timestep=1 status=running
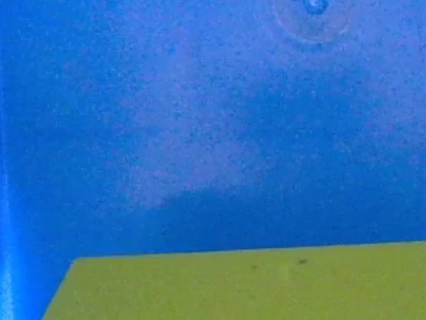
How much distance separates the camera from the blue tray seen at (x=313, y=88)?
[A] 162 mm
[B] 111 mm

B

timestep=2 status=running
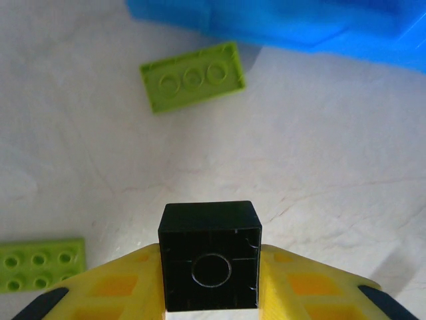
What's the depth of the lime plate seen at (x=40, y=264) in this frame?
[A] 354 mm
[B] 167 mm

B

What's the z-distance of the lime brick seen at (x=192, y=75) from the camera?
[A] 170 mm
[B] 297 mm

A

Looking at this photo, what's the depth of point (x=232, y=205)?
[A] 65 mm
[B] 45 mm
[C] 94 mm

C

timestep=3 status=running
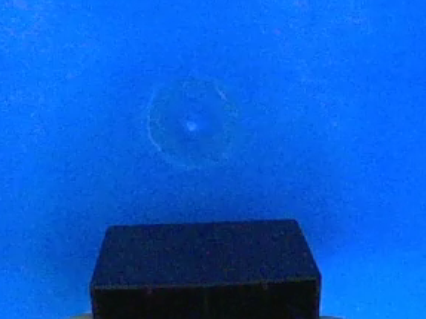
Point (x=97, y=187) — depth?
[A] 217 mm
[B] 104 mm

B

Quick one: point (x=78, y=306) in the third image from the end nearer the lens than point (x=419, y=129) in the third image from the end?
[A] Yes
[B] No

A

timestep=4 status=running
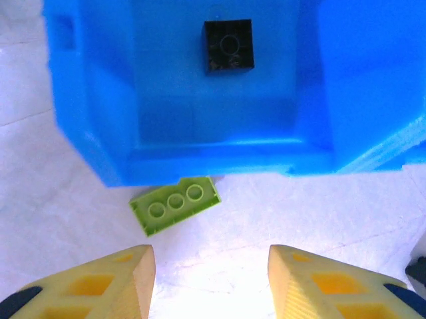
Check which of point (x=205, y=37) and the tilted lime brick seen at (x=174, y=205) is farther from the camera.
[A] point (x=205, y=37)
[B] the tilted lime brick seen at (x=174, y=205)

B

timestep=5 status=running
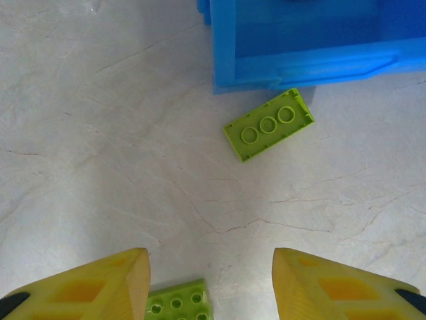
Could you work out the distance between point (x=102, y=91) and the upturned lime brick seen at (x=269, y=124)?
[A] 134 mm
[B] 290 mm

A

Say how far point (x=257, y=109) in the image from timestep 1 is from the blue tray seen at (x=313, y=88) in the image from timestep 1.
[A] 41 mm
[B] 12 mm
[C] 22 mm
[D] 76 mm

B

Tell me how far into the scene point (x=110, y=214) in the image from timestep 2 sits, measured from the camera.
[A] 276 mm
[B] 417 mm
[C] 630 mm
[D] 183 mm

D

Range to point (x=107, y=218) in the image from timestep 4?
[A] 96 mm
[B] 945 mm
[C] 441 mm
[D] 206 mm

D

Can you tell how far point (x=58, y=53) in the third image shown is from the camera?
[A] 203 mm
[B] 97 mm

B

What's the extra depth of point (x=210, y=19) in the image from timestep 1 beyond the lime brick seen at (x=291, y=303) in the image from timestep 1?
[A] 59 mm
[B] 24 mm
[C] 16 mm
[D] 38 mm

D

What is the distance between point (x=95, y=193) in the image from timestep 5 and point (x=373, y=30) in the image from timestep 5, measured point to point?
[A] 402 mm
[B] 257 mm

B

